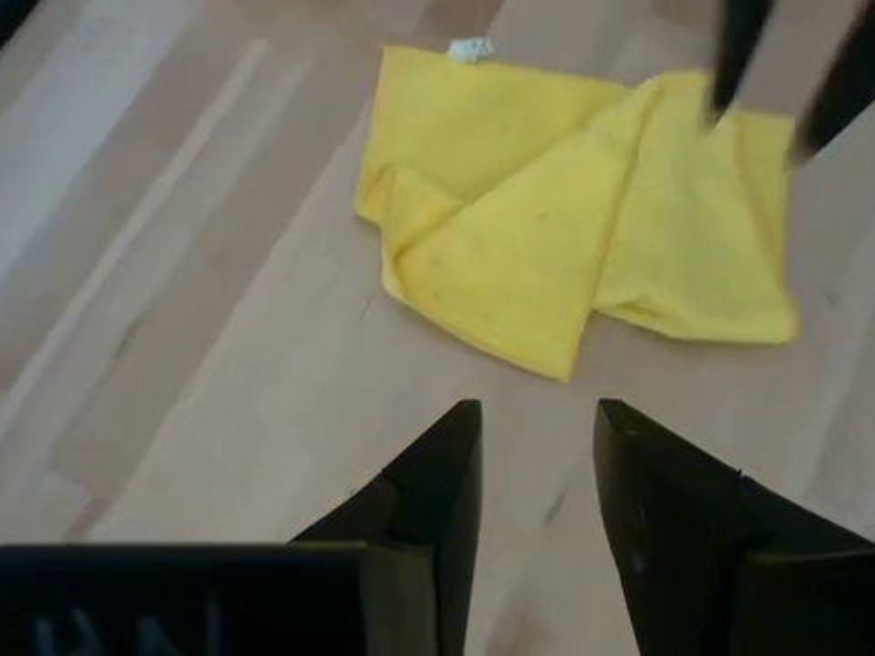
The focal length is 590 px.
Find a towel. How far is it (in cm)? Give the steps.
Pixel: (566, 217)
Endpoints: (358, 204), (785, 237)
Size in the image = √((785 − 358)² + (237 − 204)²) = 428 px
Actual size ≈ 29.1 cm
Depth = focal length × actual size ÷ size in the image = 590 × 29.1 ÷ 428 = 40.1 cm
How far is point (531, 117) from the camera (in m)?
0.406
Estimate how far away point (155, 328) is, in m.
0.373
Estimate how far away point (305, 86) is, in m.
0.411
